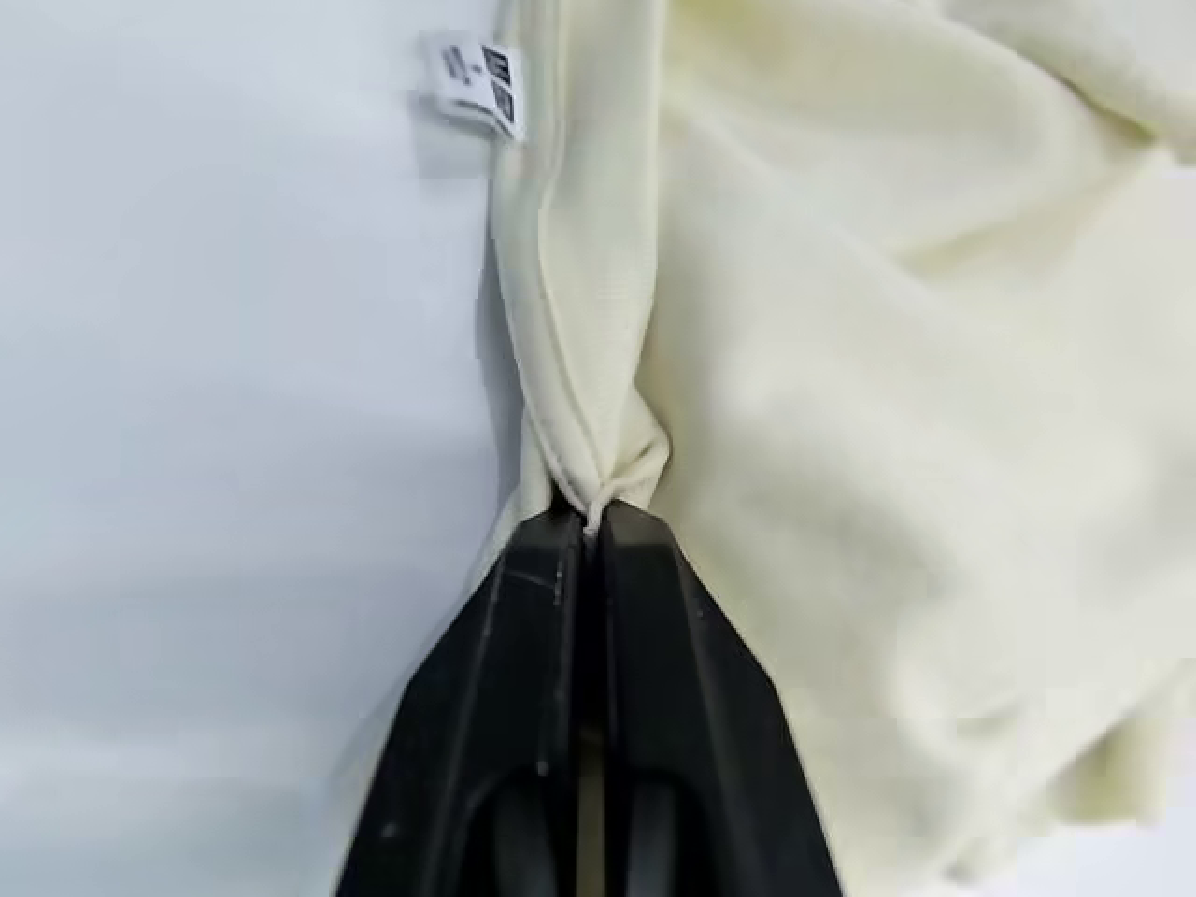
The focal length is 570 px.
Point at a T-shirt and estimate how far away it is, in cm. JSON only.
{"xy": [881, 376], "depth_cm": 10.3}
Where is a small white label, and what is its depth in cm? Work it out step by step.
Position in the image: (475, 77)
Edge pixels: (421, 82), (522, 86)
Apparent size = sqrt((522 - 421)^2 + (86 - 82)^2) = 101 px
True size: about 1.7 cm
Depth = focal length * true size / apparent size = 570 * 1.7 / 101 = 9.6 cm
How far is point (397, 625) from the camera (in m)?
0.089
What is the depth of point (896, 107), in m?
0.116
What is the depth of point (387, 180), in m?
0.093
